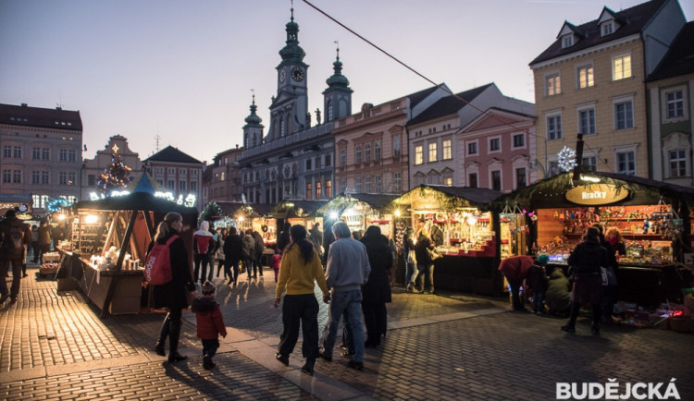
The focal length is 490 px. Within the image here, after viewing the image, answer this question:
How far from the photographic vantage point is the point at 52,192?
62469 mm

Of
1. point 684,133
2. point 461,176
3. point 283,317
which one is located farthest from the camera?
point 461,176

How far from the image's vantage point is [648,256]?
10.2 meters

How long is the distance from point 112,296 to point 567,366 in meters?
7.83

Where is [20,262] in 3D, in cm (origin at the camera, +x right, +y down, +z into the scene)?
(-713, 137, 1075)

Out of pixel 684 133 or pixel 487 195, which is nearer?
pixel 487 195

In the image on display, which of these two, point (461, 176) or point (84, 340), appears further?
point (461, 176)

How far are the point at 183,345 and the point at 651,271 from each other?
8.67 meters

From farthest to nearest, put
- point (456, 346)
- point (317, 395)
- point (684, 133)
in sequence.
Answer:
point (684, 133) → point (456, 346) → point (317, 395)

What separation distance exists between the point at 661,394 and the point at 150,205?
9.12 metres

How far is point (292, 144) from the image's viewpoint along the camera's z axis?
171 ft

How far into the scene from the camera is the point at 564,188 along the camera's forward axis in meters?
12.1

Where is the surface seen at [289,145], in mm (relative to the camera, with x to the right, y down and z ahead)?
(-6188, -5891, 52625)

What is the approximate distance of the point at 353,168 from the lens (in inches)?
1721

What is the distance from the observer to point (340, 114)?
4716 centimetres

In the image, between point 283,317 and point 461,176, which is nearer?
point 283,317

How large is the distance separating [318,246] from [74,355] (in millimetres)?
11247

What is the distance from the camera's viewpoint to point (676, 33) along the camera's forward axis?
89.1ft

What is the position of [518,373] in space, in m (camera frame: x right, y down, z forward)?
(2.05, 2.07, 5.88)

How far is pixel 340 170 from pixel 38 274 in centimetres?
3117

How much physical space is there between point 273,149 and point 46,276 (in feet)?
136

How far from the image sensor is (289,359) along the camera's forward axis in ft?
20.7

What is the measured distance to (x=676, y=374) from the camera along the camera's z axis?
587cm
